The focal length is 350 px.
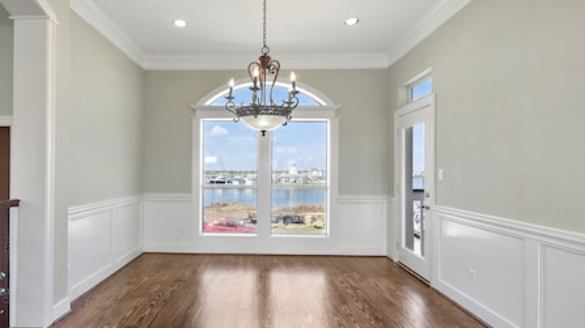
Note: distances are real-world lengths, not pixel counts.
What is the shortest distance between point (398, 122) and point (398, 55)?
2.93 ft

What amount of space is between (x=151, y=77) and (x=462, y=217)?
453cm

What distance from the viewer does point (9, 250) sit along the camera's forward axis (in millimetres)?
2534

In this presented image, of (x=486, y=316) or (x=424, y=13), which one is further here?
(x=424, y=13)

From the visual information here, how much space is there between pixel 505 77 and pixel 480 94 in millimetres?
320

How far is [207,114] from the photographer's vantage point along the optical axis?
5319 mm

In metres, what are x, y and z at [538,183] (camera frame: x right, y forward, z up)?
(1.65, 2.57, -0.15)

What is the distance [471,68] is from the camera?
3.43 metres

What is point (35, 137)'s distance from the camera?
2620 millimetres

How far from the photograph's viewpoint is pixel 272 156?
17.8 ft

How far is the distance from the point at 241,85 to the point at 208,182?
156cm

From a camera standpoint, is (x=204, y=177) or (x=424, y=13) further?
(x=204, y=177)

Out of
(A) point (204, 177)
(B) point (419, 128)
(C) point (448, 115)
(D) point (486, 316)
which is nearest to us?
(D) point (486, 316)

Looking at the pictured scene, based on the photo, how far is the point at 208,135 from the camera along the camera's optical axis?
5411mm

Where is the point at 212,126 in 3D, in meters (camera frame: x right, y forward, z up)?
(-1.26, 5.42, 0.58)

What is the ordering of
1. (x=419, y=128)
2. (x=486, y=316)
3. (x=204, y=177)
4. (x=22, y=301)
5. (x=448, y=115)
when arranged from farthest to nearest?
1. (x=204, y=177)
2. (x=419, y=128)
3. (x=448, y=115)
4. (x=486, y=316)
5. (x=22, y=301)

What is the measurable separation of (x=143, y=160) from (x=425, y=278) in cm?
417

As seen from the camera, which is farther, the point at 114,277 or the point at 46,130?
the point at 114,277

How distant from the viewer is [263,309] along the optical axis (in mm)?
3104

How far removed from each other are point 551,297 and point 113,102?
4.52m

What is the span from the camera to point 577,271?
2.22 meters

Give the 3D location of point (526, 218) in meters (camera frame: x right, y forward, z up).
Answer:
(1.64, 2.65, -0.40)

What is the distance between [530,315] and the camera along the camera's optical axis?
99.1 inches
